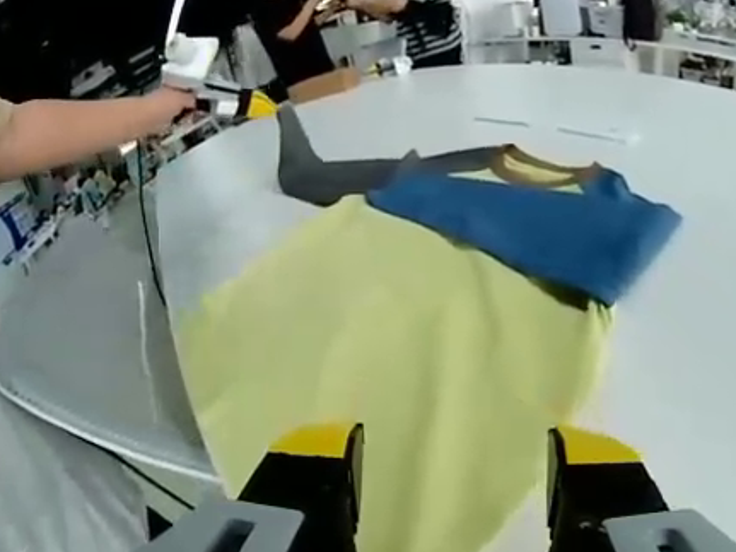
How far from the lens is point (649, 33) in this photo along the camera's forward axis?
4.176ft

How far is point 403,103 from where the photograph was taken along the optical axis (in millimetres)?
833

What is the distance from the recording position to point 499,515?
12.9 centimetres

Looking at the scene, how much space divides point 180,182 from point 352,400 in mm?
1008

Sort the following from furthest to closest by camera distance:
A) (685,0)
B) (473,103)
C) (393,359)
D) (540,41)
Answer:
(685,0)
(540,41)
(473,103)
(393,359)

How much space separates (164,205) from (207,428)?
75.0 centimetres

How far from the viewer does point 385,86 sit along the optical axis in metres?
1.16

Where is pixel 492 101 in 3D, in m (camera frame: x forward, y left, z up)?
(0.646, -0.242, 0.358)

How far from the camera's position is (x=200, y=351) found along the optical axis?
29.8cm

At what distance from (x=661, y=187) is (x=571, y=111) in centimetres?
30.7

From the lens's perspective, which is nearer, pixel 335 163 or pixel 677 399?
pixel 677 399

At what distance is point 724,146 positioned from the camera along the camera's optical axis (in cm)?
28.7

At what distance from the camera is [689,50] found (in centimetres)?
112.1

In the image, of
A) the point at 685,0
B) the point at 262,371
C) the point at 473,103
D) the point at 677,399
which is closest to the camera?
the point at 677,399

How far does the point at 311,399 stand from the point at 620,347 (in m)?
0.19

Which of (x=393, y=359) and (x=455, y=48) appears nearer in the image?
(x=393, y=359)

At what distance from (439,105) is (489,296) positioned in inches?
24.75

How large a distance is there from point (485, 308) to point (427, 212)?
0.467 ft

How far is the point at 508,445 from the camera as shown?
0.15m

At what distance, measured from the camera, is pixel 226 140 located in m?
1.31

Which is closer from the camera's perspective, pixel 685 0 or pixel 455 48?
pixel 455 48

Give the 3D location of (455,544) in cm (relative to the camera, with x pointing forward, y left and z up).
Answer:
(12.5, -3.1, -11.9)

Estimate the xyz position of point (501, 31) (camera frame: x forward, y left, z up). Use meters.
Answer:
(2.123, -0.906, 1.838)
